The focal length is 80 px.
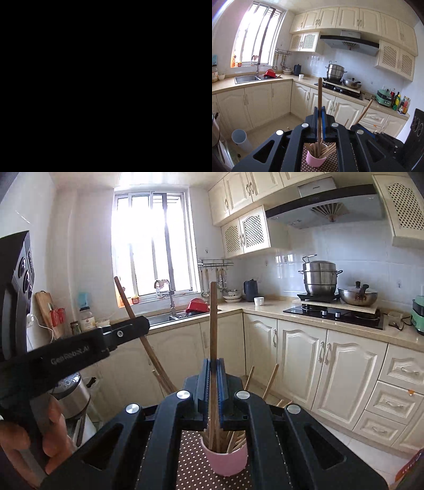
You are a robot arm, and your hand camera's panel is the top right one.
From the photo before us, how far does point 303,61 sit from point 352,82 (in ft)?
4.376

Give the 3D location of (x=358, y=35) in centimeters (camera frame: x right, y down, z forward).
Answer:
(60.2, -80.7, 91.9)

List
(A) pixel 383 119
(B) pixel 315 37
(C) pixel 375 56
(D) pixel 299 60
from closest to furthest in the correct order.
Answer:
1. (A) pixel 383 119
2. (C) pixel 375 56
3. (B) pixel 315 37
4. (D) pixel 299 60

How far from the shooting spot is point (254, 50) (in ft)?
3.475

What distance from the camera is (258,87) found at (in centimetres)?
83.4

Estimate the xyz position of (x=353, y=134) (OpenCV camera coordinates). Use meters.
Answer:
(0.037, 0.049, 0.072)

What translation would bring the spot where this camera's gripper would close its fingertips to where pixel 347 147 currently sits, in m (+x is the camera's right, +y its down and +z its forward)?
(0.023, 0.012, -0.081)

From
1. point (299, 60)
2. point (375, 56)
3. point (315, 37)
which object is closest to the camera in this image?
point (375, 56)

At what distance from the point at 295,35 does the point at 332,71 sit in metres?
1.278

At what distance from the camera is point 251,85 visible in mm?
742

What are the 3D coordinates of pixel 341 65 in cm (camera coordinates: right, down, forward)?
(45.0, -46.3, 151.4)

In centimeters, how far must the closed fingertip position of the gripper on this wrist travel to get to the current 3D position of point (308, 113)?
129.4

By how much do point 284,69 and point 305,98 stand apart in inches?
35.84

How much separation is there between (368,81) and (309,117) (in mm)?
1536

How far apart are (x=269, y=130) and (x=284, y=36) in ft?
6.196

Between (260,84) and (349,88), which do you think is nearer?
(260,84)

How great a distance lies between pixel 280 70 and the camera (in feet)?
5.578

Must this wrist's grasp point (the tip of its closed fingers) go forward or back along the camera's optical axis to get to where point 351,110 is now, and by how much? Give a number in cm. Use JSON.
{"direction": "forward", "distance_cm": 85.4}

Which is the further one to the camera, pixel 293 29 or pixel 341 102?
pixel 293 29

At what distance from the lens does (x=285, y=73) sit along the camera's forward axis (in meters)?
1.685

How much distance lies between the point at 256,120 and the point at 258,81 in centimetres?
58.8

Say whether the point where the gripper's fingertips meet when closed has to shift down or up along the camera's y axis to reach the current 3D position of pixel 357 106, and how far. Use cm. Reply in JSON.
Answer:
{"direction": "down", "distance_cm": 18.9}

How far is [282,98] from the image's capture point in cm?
129.9

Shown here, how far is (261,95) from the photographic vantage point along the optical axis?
91.3 centimetres

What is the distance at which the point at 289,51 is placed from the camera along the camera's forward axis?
174.4cm

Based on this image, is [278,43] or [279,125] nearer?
[279,125]

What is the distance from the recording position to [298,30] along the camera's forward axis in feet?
4.481
